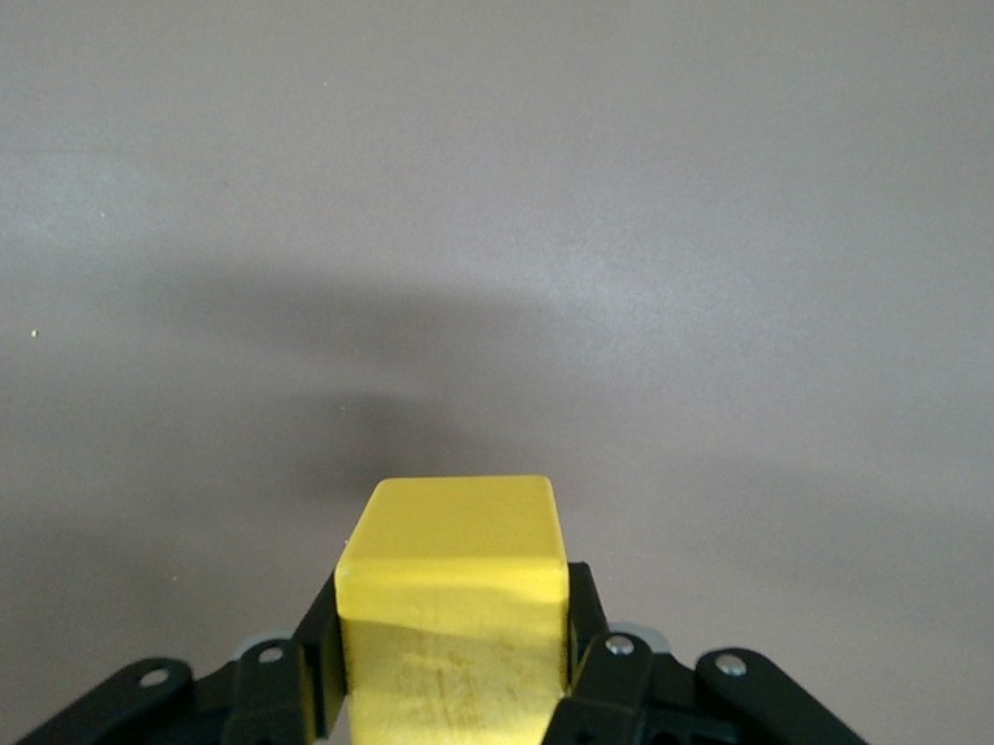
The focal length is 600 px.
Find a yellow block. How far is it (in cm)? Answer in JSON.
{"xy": [451, 573], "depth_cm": 12.7}
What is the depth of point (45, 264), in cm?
31.5
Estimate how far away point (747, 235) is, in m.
0.313
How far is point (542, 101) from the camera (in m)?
0.305
